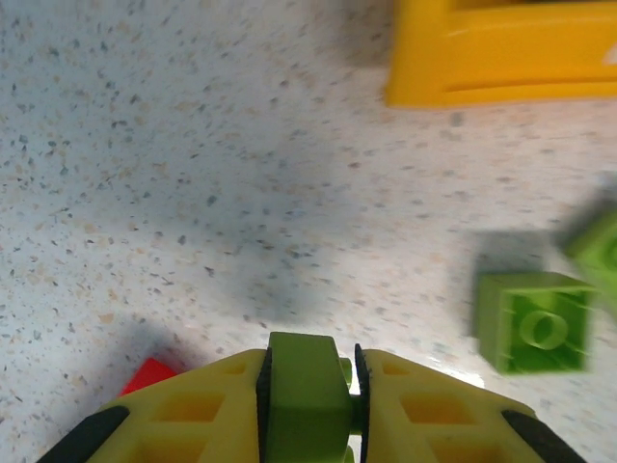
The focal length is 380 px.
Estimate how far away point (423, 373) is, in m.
0.074
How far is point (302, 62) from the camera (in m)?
0.132
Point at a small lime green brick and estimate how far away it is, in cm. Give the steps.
Location: (532, 315)
Opposite edges: (535, 273), (535, 372)
Size in pixels = 372 - 273 = 99 px
Real size ≈ 3.5 cm
Distance from the camera = focal length · real size / size in pixels = 380 · 3.5 / 99 = 13.4 cm
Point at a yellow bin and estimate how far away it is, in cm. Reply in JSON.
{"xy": [464, 52], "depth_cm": 9.4}
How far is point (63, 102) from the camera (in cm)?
13.1
